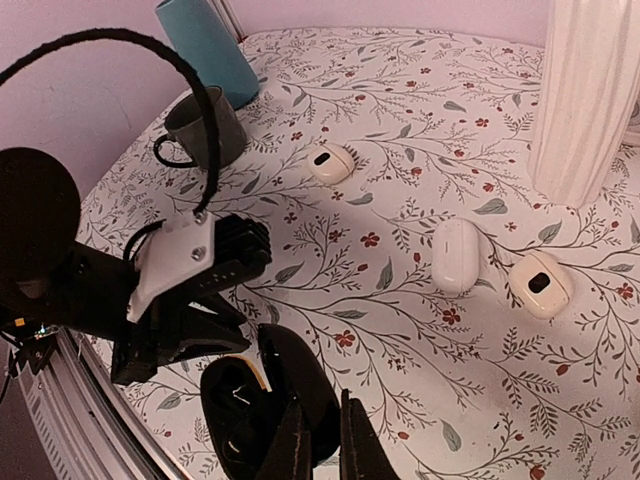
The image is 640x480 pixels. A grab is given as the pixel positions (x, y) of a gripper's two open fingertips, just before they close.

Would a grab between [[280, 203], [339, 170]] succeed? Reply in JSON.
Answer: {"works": false, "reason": "finger_hits_object"}

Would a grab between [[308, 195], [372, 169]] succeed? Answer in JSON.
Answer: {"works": false, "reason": "slips"}

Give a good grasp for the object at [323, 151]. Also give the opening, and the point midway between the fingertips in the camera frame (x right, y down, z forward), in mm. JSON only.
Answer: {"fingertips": [[303, 179], [361, 155]], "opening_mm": 70, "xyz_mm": [13, -79, 375]}

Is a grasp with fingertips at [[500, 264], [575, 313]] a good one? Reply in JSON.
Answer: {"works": true}

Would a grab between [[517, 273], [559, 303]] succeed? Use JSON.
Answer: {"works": false, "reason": "too_narrow"}

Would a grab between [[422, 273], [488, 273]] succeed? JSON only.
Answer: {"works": true}

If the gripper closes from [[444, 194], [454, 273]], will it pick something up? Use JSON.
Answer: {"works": false, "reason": "finger_hits_object"}

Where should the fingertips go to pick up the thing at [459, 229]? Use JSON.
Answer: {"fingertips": [[420, 260], [490, 260]]}

